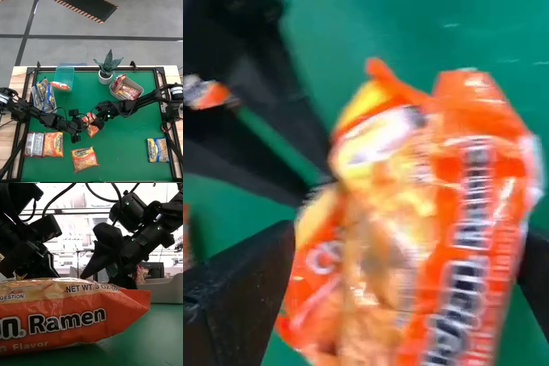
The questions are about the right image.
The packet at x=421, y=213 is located 0.5 in from the end effector's fingertips.
